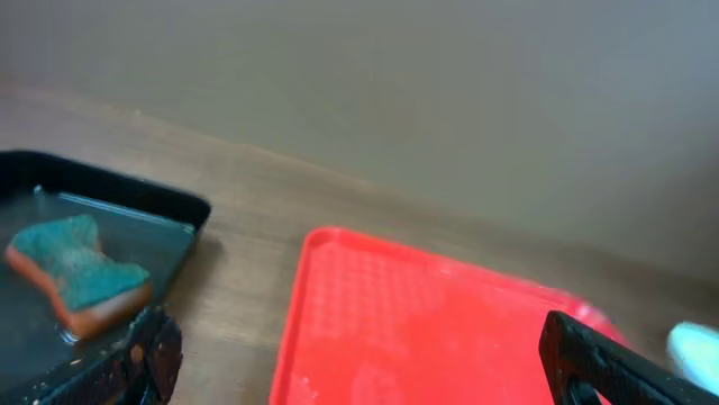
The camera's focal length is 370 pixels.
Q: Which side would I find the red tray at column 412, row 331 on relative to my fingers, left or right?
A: right
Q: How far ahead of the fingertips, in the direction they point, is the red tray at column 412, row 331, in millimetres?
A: approx. 193 mm
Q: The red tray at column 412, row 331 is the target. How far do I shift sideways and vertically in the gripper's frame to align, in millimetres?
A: 52 mm to the right, 195 mm down
